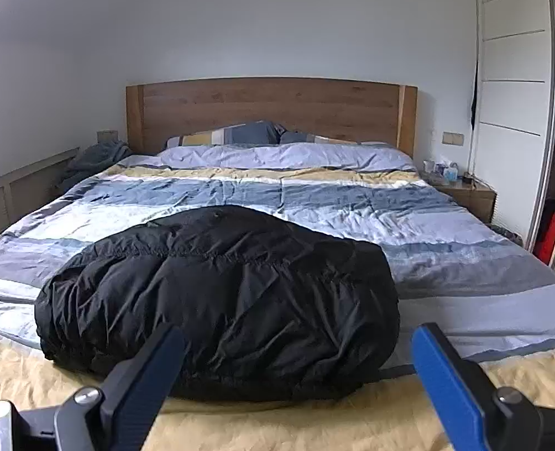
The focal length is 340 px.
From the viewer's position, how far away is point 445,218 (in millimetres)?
1087

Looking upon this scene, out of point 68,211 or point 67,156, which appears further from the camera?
point 67,156

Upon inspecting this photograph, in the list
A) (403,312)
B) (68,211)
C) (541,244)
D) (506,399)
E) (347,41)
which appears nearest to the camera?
(506,399)

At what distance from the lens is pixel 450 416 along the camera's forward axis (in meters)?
0.076

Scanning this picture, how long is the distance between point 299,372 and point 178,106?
1982 millimetres

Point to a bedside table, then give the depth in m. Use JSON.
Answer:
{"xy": [466, 193], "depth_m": 1.842}

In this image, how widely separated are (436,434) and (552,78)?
1.817 meters

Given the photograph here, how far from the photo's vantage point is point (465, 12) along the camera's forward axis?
175.0 centimetres

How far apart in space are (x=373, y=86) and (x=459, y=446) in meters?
2.166

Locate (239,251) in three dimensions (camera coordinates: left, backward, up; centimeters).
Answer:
(5.7, -49.8, -3.8)

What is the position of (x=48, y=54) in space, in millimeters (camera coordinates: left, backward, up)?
(1425, -1546, 1049)

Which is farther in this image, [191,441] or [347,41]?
[347,41]

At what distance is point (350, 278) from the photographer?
487mm

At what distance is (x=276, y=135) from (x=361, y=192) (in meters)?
0.838

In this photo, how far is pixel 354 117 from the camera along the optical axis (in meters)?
2.007

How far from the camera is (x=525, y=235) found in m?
1.548

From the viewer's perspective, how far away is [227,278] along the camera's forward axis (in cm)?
44.8

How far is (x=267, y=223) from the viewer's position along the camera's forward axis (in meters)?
0.588
